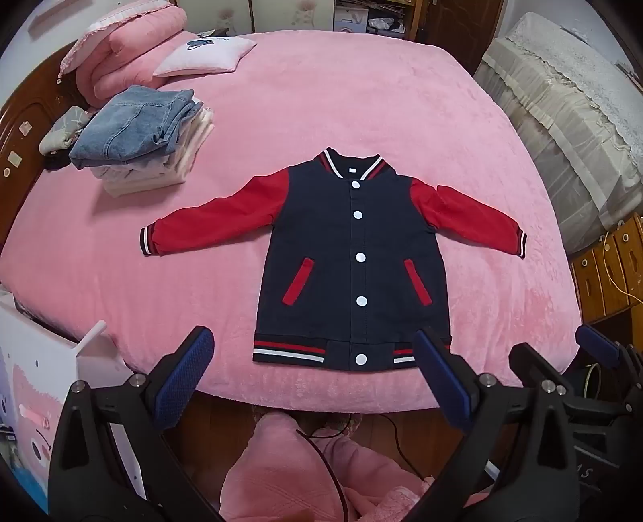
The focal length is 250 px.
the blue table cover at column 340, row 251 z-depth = Not in view.
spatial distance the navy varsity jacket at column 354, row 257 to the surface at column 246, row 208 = 10 inches.
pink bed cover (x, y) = column 362, row 100
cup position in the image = Not in this picture.
